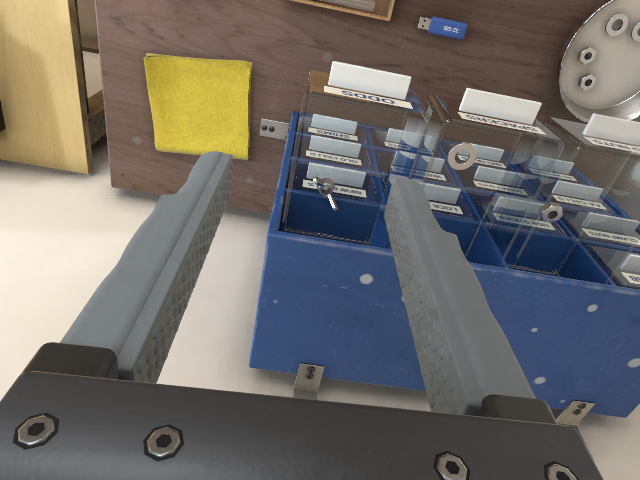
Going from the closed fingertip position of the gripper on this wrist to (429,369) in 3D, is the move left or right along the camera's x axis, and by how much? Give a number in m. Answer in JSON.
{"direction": "right", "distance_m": 0.029}

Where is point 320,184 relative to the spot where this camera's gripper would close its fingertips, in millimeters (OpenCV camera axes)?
(4, -27, 209)

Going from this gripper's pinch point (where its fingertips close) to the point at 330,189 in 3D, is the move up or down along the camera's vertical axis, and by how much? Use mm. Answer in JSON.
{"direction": "up", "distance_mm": 24}

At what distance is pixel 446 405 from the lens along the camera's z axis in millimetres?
90

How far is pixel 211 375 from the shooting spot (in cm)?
43.7

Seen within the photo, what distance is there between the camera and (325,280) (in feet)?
1.194

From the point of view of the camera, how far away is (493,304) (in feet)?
1.233

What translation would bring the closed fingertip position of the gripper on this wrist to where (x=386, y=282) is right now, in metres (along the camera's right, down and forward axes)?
(0.058, 0.056, 0.197)

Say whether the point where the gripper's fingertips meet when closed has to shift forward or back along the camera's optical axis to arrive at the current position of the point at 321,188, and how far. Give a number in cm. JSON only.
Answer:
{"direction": "forward", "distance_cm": 21.8}

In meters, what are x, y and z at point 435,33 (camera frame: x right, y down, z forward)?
(0.138, -0.246, 0.524)

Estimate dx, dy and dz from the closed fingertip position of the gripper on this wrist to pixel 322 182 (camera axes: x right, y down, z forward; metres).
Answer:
(0.006, -0.029, 0.214)

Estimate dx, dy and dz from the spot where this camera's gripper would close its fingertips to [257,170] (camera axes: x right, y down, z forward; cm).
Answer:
(-8.7, -8.0, 47.0)

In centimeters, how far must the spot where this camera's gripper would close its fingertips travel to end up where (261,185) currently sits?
49.4

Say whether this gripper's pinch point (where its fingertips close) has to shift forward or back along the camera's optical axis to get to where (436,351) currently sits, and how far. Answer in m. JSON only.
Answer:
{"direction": "back", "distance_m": 0.068}

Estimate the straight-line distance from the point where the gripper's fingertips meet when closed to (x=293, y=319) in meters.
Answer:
0.241

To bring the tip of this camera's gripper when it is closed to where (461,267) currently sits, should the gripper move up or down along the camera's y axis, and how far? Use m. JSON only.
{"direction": "down", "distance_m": 0.028}

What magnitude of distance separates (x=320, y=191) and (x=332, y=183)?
0.042ft

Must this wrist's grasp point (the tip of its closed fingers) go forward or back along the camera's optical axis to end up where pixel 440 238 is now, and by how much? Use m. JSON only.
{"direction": "back", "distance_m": 0.038}

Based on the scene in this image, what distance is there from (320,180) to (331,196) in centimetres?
1.8
